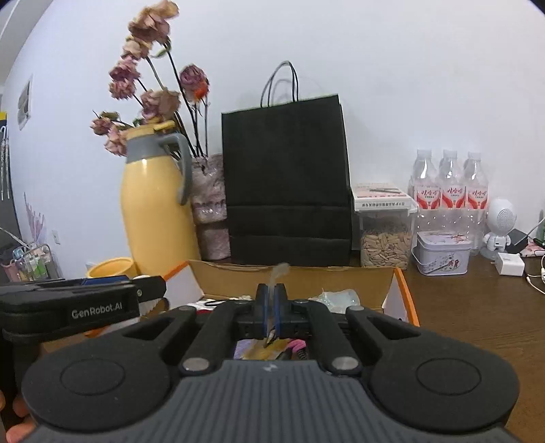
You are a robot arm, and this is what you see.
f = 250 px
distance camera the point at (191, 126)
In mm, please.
586 millimeters
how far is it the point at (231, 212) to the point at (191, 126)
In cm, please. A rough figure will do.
25 centimeters
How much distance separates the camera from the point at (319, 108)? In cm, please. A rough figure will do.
41 centimeters
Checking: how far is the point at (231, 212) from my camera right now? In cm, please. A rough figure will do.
54 centimeters
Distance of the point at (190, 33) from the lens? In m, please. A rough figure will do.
0.54 meters
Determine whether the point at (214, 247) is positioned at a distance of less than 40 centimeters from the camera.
No
